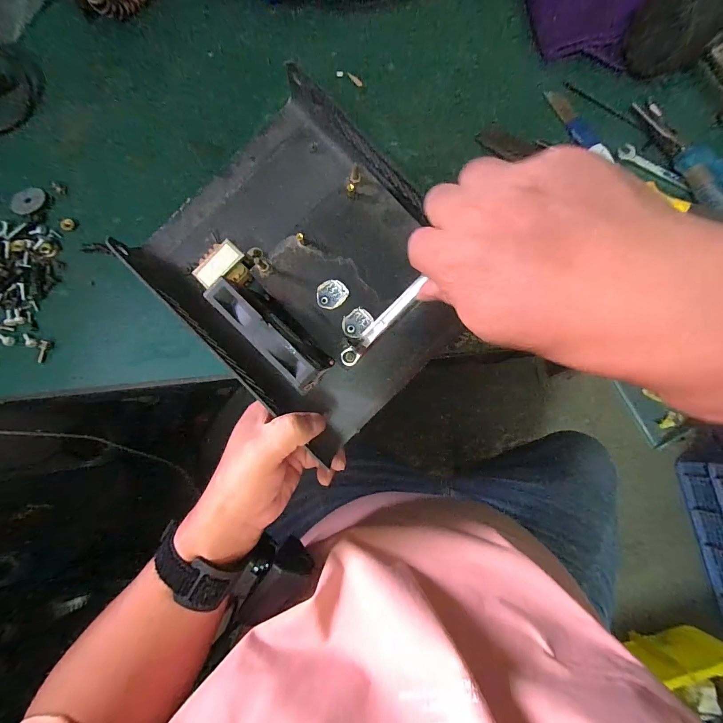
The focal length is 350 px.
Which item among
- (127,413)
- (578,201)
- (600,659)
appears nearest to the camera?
(578,201)

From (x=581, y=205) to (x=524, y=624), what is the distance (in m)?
0.259

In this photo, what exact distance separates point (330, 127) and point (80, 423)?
865 millimetres

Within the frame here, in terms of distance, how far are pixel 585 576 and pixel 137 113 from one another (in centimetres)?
71.0

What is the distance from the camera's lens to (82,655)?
0.779 feet

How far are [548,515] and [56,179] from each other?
0.659 meters

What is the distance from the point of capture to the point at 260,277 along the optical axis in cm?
24.4

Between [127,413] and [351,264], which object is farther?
[127,413]

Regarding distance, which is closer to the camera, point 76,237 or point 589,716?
point 589,716

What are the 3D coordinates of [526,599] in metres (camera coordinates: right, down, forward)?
(0.119, 0.171, 0.252)

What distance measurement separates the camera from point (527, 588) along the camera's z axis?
257 mm

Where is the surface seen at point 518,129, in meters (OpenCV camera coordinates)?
(0.149, -0.220, 0.331)

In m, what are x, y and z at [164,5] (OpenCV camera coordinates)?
(-0.206, -0.371, 0.364)

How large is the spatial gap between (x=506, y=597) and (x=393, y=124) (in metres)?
0.417

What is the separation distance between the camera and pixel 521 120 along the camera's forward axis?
335mm

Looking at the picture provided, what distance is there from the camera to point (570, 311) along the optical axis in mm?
127

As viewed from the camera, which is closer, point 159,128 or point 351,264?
point 351,264

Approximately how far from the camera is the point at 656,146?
1.082 feet

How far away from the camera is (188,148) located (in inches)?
12.70

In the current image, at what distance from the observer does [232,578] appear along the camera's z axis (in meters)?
0.246

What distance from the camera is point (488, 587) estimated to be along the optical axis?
260 millimetres

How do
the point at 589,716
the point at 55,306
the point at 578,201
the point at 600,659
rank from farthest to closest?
1. the point at 55,306
2. the point at 600,659
3. the point at 589,716
4. the point at 578,201

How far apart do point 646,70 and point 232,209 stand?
0.409 meters
